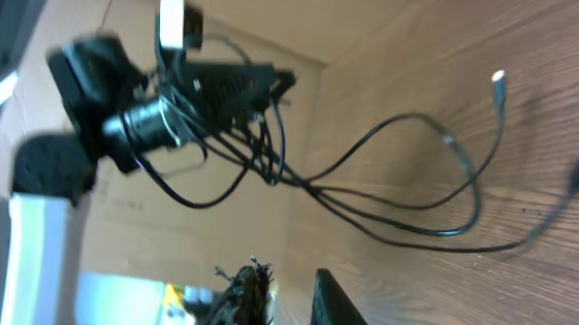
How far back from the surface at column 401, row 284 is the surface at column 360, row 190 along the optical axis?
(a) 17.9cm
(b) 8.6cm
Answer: (a)
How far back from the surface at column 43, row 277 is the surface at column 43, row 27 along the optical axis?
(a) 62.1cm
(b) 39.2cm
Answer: (a)
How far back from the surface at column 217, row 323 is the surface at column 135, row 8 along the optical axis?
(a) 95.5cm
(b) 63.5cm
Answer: (a)
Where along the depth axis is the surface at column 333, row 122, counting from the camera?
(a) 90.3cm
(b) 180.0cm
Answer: (a)
